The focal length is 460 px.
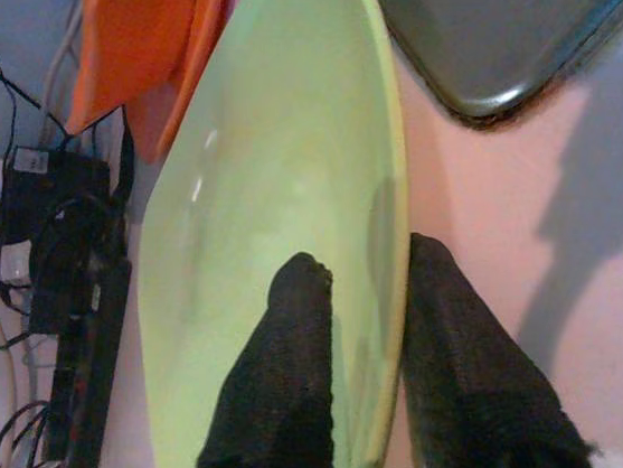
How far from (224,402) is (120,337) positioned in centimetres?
41.0

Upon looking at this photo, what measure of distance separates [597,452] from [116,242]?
1.441 ft

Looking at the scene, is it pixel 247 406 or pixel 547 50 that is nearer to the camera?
pixel 247 406

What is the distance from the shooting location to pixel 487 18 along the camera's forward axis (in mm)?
104

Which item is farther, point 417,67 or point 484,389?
point 417,67

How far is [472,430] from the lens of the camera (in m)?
0.059

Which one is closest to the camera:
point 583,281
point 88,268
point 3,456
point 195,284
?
point 583,281

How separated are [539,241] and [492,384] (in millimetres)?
40

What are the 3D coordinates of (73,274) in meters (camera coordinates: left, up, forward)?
(0.225, -0.039, 0.432)

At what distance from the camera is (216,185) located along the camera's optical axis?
224 mm

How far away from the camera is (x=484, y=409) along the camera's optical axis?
0.059m

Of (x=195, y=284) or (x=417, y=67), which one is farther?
(x=195, y=284)

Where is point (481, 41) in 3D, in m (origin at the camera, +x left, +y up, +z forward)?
(-0.040, 0.045, 0.105)

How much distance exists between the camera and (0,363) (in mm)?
577

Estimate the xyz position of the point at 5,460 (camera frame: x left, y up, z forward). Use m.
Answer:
(0.355, -0.263, 0.527)

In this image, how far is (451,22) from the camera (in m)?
0.113

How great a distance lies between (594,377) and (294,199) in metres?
0.105

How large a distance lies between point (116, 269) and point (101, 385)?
0.385 feet

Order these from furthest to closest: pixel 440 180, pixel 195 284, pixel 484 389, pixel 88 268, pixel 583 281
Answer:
1. pixel 88 268
2. pixel 195 284
3. pixel 440 180
4. pixel 583 281
5. pixel 484 389

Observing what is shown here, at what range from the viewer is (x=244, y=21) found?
0.181 metres

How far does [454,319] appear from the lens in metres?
0.071

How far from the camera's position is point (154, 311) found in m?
0.259

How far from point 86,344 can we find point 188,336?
0.255m
